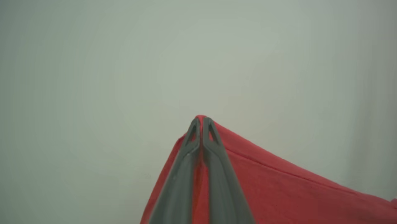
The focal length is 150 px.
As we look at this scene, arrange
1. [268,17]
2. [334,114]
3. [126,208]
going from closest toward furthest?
[126,208], [268,17], [334,114]

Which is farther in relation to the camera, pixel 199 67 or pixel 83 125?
pixel 199 67

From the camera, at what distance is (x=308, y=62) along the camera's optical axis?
1.451ft

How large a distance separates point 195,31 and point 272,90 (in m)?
0.251

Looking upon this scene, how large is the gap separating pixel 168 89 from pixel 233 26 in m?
0.239

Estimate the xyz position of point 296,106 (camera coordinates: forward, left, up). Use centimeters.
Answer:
(43.7, -29.0, 3.4)

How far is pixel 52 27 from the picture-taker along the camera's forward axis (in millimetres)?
282

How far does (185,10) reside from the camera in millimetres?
352

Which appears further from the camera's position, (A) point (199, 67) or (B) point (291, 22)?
(B) point (291, 22)

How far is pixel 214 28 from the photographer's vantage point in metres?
0.371

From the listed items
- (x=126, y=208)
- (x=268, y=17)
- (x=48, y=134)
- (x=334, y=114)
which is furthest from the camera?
(x=334, y=114)

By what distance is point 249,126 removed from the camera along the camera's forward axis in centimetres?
38.9

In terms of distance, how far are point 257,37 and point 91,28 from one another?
0.384 m

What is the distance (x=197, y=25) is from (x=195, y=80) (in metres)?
0.139

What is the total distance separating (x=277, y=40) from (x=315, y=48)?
0.565ft

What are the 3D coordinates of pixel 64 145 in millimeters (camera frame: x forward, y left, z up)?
(272, 254, -52)

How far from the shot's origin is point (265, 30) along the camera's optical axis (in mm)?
401

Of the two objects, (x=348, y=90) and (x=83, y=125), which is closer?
(x=83, y=125)

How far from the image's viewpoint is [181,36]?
1.122 feet

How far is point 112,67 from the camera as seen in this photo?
29.1 centimetres

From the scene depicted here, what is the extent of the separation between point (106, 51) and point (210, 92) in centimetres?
22.9

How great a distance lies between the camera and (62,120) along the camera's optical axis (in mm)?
269

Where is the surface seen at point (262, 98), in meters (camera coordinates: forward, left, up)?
(0.397, -0.169, 0.054)
